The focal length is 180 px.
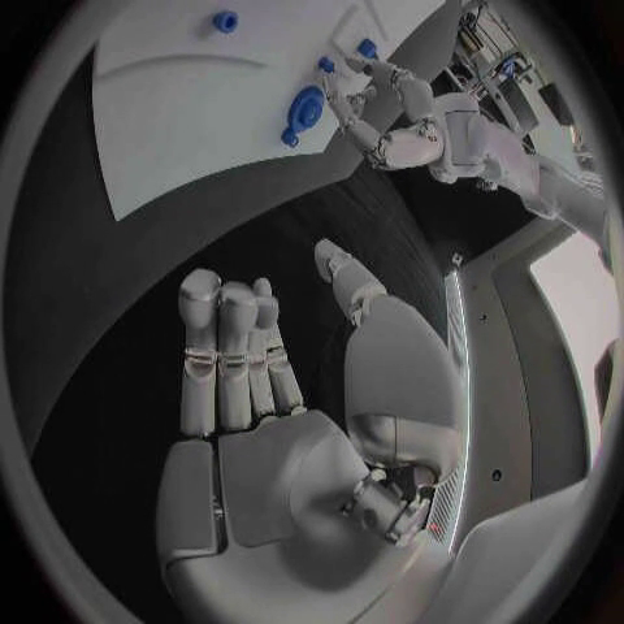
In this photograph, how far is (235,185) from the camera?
23.2cm

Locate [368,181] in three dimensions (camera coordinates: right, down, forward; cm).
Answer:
(66.1, -111.4, 161.0)

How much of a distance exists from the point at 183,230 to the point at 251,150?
5.18 inches

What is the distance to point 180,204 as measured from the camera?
16.8 centimetres

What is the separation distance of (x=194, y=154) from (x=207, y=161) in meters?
0.022

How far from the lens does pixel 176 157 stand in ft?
0.371

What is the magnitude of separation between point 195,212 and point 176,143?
0.108 m

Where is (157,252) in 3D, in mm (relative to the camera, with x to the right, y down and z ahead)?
(-205, -64, 183)

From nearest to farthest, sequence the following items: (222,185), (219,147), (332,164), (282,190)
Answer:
1. (219,147)
2. (222,185)
3. (282,190)
4. (332,164)

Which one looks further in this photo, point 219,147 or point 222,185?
point 222,185

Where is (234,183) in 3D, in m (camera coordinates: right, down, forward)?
(-0.111, -0.156, 0.227)

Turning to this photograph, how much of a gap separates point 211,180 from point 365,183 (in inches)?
71.47

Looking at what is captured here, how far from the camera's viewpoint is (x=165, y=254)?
20.0cm

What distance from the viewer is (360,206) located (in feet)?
4.702

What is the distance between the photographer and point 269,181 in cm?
29.8

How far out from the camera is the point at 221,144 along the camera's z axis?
0.479 ft

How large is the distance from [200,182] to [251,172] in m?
0.093

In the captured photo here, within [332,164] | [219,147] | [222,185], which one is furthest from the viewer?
[332,164]

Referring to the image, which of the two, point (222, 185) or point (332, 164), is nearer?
point (222, 185)

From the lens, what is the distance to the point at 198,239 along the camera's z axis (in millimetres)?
250

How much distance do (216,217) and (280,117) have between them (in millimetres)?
158

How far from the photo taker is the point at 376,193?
64.41 inches
